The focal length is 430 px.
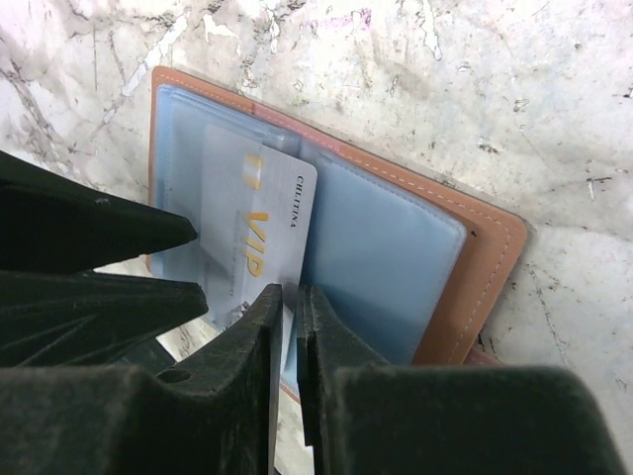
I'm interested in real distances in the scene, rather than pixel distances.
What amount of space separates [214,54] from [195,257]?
8.3 cm

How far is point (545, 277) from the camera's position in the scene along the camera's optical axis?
10.8 centimetres

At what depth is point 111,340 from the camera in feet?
0.486

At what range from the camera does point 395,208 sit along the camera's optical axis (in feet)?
0.395

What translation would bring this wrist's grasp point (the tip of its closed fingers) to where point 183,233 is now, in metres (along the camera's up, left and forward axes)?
(0.021, 0.046, 0.025)

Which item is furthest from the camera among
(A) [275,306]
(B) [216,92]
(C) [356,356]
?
(B) [216,92]

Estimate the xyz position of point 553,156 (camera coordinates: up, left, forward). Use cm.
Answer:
(1.9, -5.6, 10.1)

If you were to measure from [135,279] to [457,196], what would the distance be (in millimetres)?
105

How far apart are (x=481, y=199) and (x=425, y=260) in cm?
2.2

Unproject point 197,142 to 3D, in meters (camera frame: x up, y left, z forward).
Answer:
(0.037, 0.046, 0.165)

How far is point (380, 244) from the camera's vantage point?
4.97 inches

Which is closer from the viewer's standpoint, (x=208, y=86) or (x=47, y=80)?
(x=208, y=86)

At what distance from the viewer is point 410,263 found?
0.396 feet

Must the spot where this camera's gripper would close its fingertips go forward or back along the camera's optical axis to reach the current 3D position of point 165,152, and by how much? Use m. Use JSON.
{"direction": "forward", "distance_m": 0.031}

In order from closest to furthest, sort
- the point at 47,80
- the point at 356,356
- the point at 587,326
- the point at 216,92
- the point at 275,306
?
the point at 356,356, the point at 587,326, the point at 275,306, the point at 216,92, the point at 47,80

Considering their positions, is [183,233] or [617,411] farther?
[183,233]

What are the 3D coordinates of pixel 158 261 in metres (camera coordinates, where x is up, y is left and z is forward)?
(-0.012, 0.077, 0.208)

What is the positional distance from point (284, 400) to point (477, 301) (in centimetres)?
10.7

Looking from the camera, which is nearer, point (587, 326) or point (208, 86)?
point (587, 326)

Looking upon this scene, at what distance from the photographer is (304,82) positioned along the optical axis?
0.142m

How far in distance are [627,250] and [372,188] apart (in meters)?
0.063

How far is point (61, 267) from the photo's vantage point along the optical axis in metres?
0.168

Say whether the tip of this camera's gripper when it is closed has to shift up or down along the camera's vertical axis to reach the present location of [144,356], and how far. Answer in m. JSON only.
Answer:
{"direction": "down", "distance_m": 0.056}

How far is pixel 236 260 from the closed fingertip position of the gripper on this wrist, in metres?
0.031

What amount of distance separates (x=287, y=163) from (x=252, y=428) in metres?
0.083

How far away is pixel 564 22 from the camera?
94mm

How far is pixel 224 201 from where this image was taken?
0.534ft
